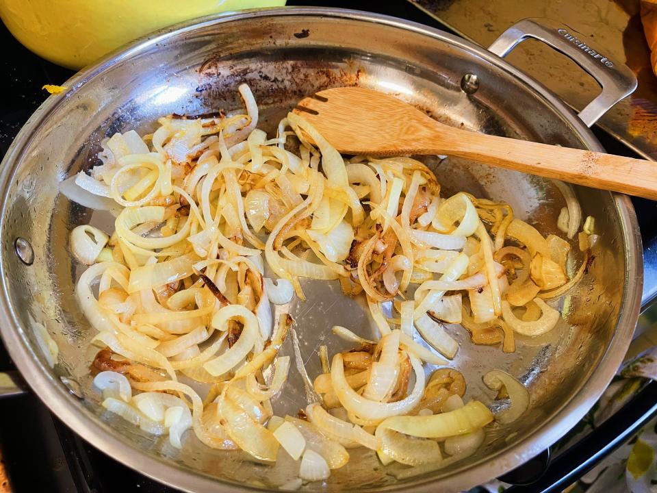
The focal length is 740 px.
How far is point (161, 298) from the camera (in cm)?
35.7
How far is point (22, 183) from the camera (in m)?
0.347
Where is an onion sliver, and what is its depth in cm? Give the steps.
Position in the image: (512, 392)
Endpoints: (496, 370), (519, 417)
Apparent size = √((519 − 496)² + (417 − 370)²) = 52 px
Real size ≈ 2.4 cm
Distance = focal length × real size ÷ apparent size = 740 × 2.4 ÷ 52 = 34.2 cm
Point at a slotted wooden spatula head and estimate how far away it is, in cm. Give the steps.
Position in the image: (369, 122)
Endpoints: (297, 106), (452, 129)
Apparent size = √((452 − 297)² + (129 − 106)²) = 157 px
Real size ≈ 8.4 cm
Distance = focal length × real size ÷ apparent size = 740 × 8.4 ÷ 157 = 39.6 cm
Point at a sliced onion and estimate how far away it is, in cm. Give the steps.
Position in the image: (441, 422)
Endpoints: (376, 429), (493, 417)
Apparent size = √((493 − 376)² + (429 − 417)²) = 118 px
Real size ≈ 5.2 cm
Distance = focal length × real size ÷ apparent size = 740 × 5.2 ÷ 118 = 32.6 cm
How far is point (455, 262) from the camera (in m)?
0.373
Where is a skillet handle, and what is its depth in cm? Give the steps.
Position in the image: (580, 55)
Endpoints: (514, 24), (629, 94)
Apparent size = √((629 − 514)² + (94 − 24)²) = 135 px
Real size ≈ 6.9 cm
Distance = focal length × real size ÷ apparent size = 740 × 6.9 ÷ 135 = 37.8 cm
